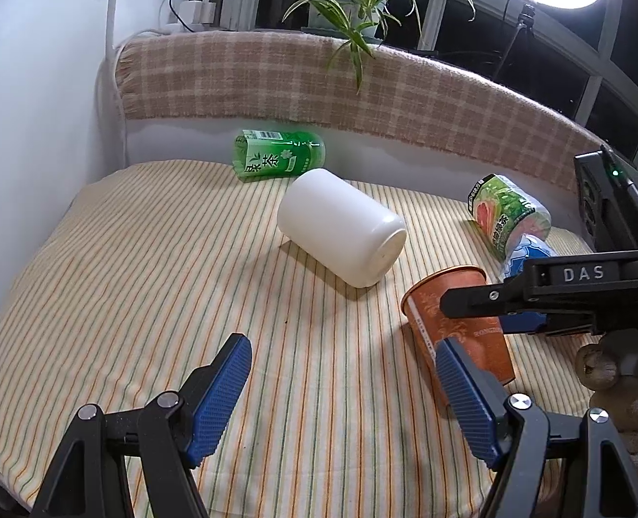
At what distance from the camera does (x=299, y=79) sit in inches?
14.28

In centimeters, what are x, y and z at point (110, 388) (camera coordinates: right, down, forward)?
(-14.5, 8.7, 15.6)

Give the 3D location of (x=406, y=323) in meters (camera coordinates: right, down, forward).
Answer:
(0.073, 0.054, 0.240)

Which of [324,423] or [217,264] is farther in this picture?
[217,264]

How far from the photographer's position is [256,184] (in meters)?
0.371

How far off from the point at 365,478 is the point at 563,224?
648 millimetres

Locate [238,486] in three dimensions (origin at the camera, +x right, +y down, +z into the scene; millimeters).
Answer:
(-48, 128, 131)

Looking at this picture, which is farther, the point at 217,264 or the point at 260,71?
the point at 260,71

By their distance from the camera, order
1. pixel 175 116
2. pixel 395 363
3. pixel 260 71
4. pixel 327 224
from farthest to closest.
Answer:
pixel 175 116 → pixel 260 71 → pixel 327 224 → pixel 395 363

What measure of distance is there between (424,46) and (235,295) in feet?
3.723

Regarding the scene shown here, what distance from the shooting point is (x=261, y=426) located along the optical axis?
0.536ft

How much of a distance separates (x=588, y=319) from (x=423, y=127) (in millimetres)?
350

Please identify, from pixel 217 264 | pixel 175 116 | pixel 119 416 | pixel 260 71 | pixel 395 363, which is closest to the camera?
pixel 119 416

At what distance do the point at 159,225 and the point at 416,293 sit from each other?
260 millimetres

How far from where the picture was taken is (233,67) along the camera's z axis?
349 mm

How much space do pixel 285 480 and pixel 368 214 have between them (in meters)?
0.193

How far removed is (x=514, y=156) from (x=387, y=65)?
10.41 inches

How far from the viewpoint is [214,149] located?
43.3 cm

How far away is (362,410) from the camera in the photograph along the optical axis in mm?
179

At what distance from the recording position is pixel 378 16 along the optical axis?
0.280 meters

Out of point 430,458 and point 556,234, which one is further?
point 556,234

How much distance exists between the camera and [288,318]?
229 millimetres

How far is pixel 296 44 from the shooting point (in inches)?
13.00
